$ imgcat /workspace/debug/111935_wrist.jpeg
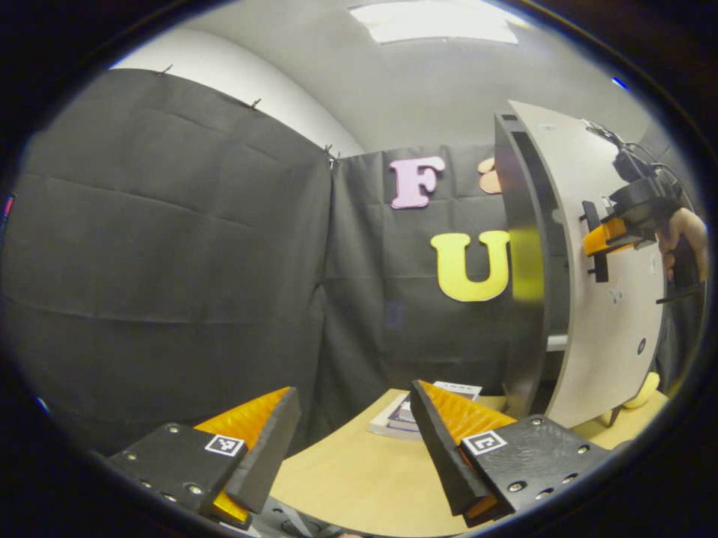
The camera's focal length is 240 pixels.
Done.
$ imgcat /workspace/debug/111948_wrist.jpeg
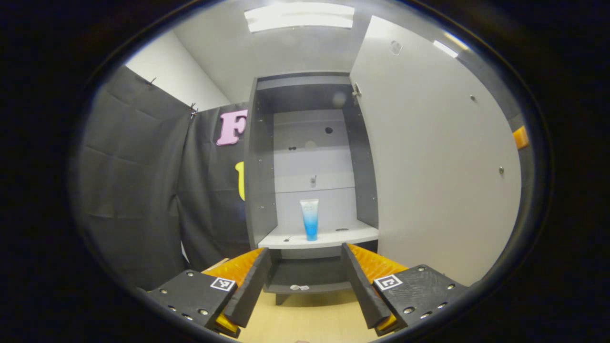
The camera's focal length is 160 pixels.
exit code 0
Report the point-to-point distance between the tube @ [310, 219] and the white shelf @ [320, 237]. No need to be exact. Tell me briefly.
My estimate is 8cm.
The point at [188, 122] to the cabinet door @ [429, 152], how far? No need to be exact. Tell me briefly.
I'd say 157cm.
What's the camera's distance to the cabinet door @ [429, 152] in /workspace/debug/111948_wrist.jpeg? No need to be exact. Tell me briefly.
Roughly 19cm.
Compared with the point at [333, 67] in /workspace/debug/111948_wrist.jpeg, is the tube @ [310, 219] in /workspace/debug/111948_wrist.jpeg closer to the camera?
yes
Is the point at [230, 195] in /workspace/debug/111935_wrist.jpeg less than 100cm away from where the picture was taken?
yes
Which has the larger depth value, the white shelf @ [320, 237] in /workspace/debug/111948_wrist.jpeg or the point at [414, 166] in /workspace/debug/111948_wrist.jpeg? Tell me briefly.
The white shelf @ [320, 237] in /workspace/debug/111948_wrist.jpeg is the more distant one.
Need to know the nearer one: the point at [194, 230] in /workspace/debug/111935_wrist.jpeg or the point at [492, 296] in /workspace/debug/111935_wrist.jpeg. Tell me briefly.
the point at [194, 230] in /workspace/debug/111935_wrist.jpeg
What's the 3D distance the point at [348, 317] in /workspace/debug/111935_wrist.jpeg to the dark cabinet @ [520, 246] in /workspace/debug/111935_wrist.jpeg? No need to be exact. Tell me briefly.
It's about 78cm.
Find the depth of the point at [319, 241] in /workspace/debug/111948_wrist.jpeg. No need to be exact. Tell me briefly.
Around 38cm.
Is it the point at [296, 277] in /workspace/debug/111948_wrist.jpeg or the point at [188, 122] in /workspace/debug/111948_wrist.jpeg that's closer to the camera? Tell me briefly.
The point at [296, 277] in /workspace/debug/111948_wrist.jpeg is nearer the lens.
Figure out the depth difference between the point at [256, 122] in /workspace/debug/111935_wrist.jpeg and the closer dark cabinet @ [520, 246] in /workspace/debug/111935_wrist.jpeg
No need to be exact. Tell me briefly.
It's 28cm deeper.
